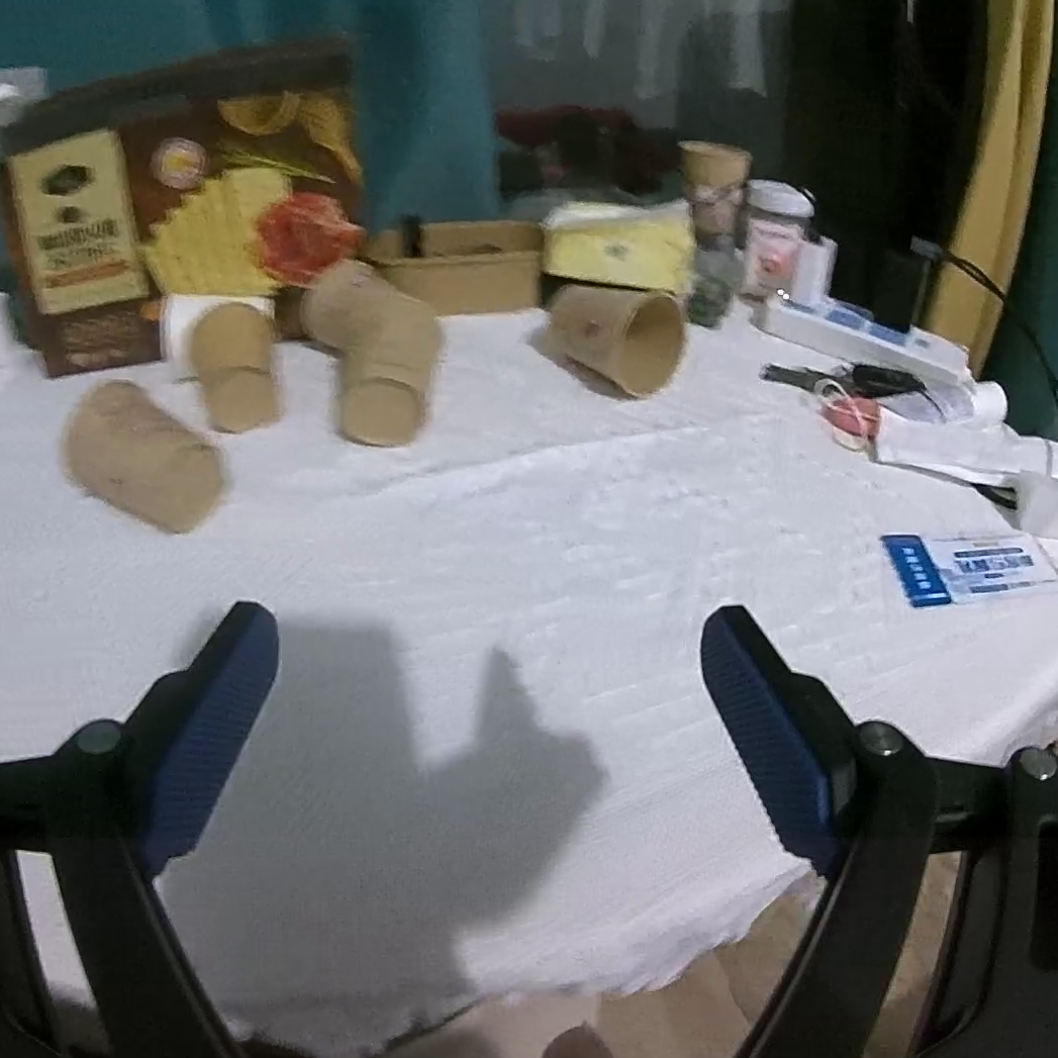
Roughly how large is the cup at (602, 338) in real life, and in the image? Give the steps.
True span: about 9.6 cm
Endpoints: (551, 331), (682, 350)
Span in the image = sqrt((682 - 551)^2 + (350 - 331)^2) = 132 px
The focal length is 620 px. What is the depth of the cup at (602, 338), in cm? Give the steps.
Depth = focal length * true span / span in the image = 620 * 9.6 / 132 = 45.1 cm
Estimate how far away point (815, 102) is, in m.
0.909
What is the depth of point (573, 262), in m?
0.505
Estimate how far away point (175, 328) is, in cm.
42.2
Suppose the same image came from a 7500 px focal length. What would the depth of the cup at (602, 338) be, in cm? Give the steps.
Depth = focal length * true span / span in the image = 7500 * 9.6 / 132 = 545.5 cm
